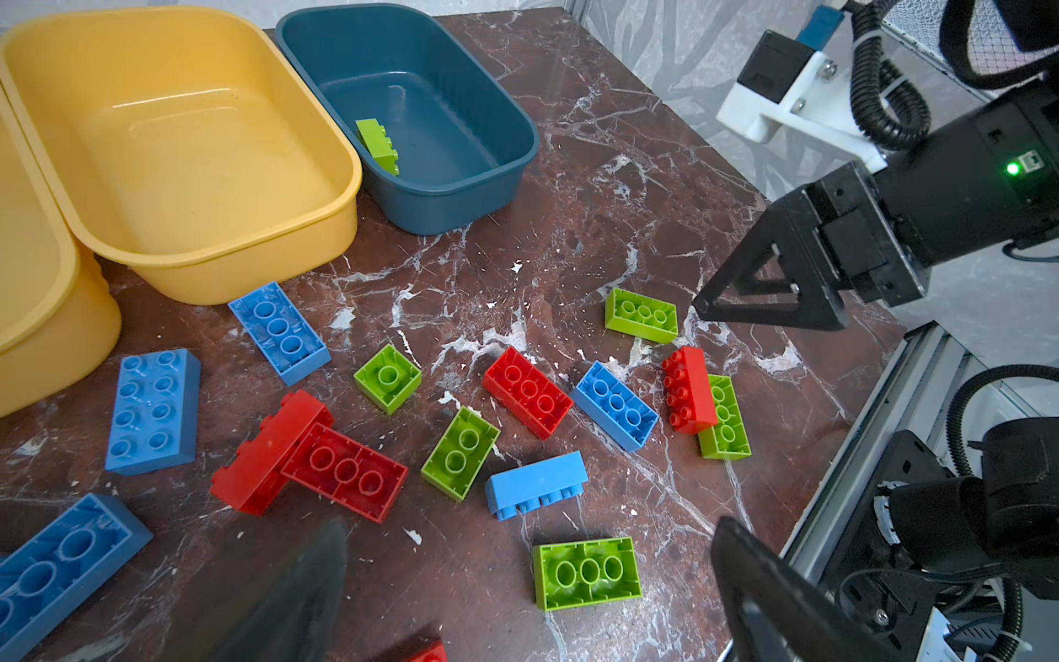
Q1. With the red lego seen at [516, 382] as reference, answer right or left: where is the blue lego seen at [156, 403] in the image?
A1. Left

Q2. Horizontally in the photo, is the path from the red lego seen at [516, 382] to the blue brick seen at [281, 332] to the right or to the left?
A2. Left

